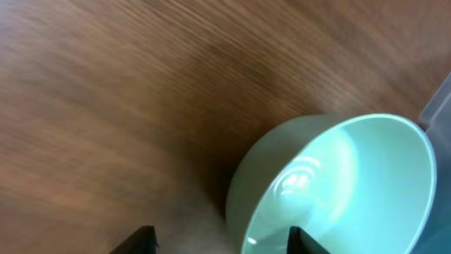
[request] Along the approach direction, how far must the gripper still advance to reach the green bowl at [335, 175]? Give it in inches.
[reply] 3.5
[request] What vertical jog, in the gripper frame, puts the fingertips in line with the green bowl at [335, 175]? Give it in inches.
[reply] down: 1.2
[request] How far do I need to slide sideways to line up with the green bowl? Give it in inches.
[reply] right: 3.0
